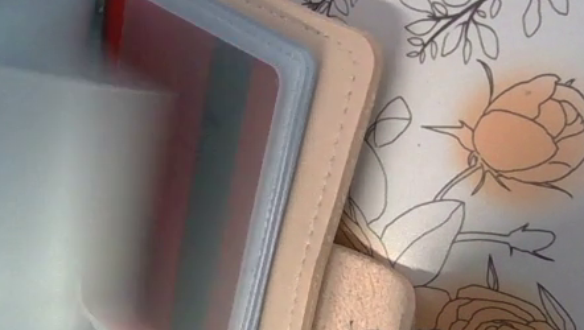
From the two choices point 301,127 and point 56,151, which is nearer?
point 301,127

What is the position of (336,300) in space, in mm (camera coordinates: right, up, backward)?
(9, -27, -113)

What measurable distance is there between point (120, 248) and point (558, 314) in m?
0.10

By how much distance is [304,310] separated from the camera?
0.11 meters

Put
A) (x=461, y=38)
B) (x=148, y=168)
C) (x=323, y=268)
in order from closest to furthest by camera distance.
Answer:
(x=461, y=38)
(x=323, y=268)
(x=148, y=168)

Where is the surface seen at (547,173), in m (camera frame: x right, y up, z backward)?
(0.038, -0.001, -0.080)

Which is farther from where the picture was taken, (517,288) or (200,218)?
(200,218)

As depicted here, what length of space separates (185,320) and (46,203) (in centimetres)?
4.1

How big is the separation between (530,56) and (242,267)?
68 millimetres

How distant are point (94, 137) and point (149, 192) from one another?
0.053 ft

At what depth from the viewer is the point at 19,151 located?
0.13 metres

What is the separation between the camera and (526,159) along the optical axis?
82 millimetres

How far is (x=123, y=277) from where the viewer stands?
14.8 centimetres

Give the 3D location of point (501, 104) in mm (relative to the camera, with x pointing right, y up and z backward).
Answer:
(32, 9, -83)

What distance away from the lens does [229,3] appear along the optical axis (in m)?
0.11

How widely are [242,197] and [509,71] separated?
56 millimetres

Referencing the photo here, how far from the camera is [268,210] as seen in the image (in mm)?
108

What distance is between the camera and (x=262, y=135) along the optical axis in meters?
0.10

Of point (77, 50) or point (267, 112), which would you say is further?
point (77, 50)

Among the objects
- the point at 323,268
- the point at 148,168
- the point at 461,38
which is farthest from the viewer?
the point at 148,168

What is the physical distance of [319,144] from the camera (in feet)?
0.33

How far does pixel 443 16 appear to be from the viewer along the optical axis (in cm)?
8.6

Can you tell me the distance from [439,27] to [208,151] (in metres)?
0.05
